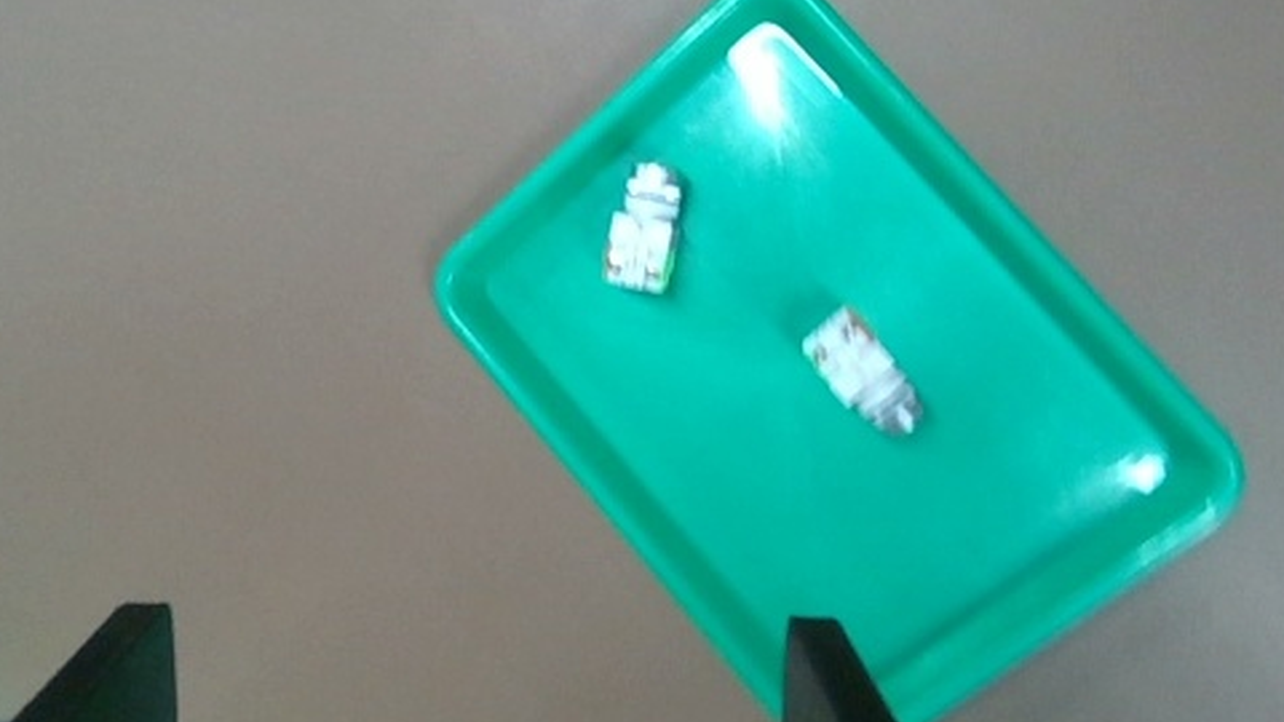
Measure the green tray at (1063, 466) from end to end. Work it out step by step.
True size: about 33.9 cm
Opposite edges: (584, 123), (1058, 636)
Size in pixels = sqrt((1058 - 584)^2 + (636 - 123)^2) = 698 px
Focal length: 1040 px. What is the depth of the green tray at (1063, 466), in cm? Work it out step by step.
Depth = focal length * true size / size in pixels = 1040 * 33.9 / 698 = 50.5 cm
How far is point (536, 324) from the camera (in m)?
0.572
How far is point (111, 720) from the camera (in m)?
0.130
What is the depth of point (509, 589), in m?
0.587
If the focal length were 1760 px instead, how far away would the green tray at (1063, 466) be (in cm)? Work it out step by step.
Depth = focal length * true size / size in pixels = 1760 * 33.9 / 698 = 85.5 cm
